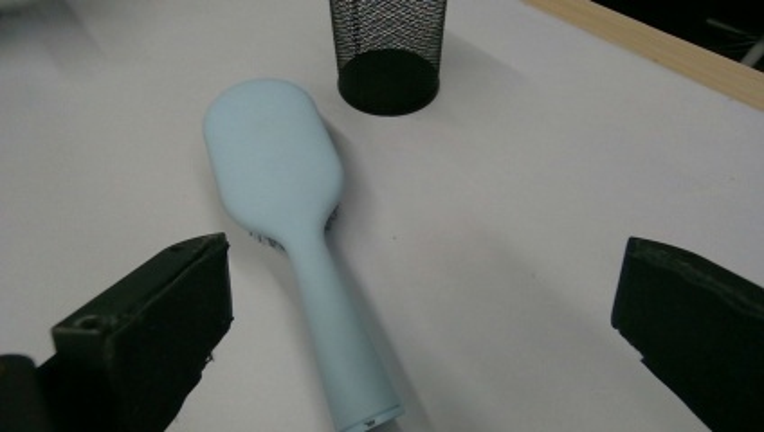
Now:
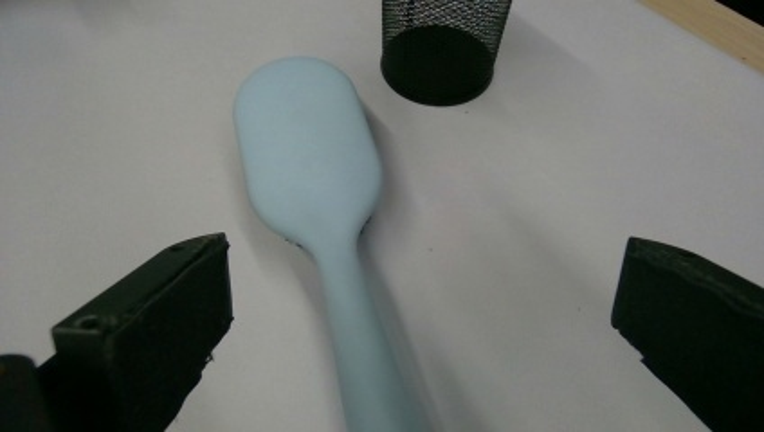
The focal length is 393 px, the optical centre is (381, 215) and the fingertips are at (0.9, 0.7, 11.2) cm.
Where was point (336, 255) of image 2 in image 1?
[306, 244]
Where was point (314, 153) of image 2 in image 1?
[279, 157]
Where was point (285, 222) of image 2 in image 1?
[257, 220]
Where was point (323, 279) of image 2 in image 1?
[295, 267]
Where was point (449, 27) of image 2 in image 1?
[394, 50]
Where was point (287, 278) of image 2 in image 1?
[263, 276]
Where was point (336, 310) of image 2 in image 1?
[308, 291]
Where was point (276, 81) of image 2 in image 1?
[242, 99]
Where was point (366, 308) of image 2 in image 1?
[336, 287]
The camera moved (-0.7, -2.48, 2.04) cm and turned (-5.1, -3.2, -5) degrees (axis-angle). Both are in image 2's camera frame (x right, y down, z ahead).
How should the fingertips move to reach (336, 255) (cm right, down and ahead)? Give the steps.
Same point in image 1: (306, 244)
Lens distortion: small
Corrected for the turn = (306, 244) rotated by (5.1, 3.2, 5) degrees = (328, 203)
Parallax in y = 203 - 255 = -52 px
Pixels from centre = 203 - 215 = -12 px
Depth = (focal length * move down - pixels from centre * move ahead) / parallax = (393 * (-2.48) - (-12) * 2.04) / (-52) = (-974.64 - (-24.48)) / (-52) = -950.16 / (-52) = 18.3 cm
Right of the camera = (x - centre x) * depth / focal length = (336 - 381) * 18.3 / 393 = -2.1 cm
Down from the camera = (y - centre y) * depth / focal length = (255 - 215) * 18.3 / 393 = 1.9 cm
Offset = (right, down, depth) - fingertips = (-2.1, 1.9, 18.3) - (0.9, 0.7, 11.2) = (-3.0, 1.2, 7.1) cm
Is that point where the fingertips would close? no
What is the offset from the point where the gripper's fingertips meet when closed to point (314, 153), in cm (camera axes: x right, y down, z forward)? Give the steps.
Same point in image 1: (279, 157)
Lens distortion: small
Corrected for the turn = (279, 157) rotated by (5.1, 3.2, 5) degrees = (307, 114)
Parallax in y = 114 - 153 = -39 px
Pixels from centre = 114 - 215 = -101 px
Depth = (focal length * move down - pixels from centre * move ahead) / parallax = (393 * (-2.48) - (-101) * 2.04) / (-39) = (-974.64 - (-206.04)) / (-39) = -768.6 / (-39) = 19.7 cm
Right of the camera = (x - centre x) * depth / focal length = (314 - 381) * 19.7 / 393 = -3.4 cm
Down from the camera = (y - centre y) * depth / focal length = (153 - 215) * 19.7 / 393 = -3.1 cm
Offset = (right, down, depth) - fingertips = (-3.4, -3.1, 19.7) - (0.9, 0.7, 11.2) = (-4.3, -3.8, 8.5) cm
Is that point where the fingertips would close? no
